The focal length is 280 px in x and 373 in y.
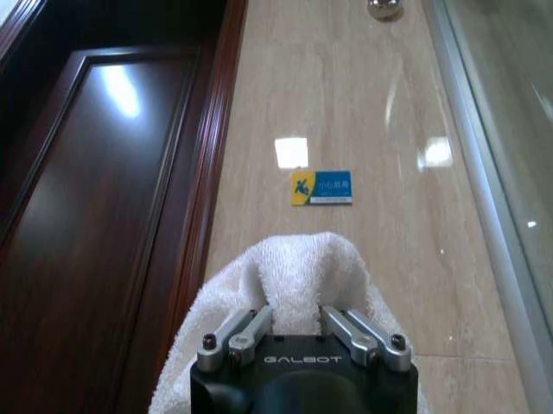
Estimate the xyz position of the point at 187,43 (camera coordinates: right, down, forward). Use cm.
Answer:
(-31.0, -42.4, 94.3)

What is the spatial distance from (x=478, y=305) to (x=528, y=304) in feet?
0.214

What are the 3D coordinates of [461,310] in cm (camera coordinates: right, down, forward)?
(30.0, 12.4, 45.5)

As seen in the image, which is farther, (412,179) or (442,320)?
(412,179)

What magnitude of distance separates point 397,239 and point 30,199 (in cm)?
95.5

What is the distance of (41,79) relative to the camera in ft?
2.968

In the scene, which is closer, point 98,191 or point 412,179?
point 412,179

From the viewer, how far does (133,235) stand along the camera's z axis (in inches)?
27.08

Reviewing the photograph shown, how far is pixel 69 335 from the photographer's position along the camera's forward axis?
615mm

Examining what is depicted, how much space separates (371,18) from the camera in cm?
76.6

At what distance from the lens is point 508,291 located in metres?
0.455

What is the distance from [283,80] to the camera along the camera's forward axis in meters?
0.724

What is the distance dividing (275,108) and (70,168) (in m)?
0.603

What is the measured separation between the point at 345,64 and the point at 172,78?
53.9cm

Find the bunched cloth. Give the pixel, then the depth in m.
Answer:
(298, 272), 0.178 m

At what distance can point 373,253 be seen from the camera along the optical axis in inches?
20.24

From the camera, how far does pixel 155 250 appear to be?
0.665m
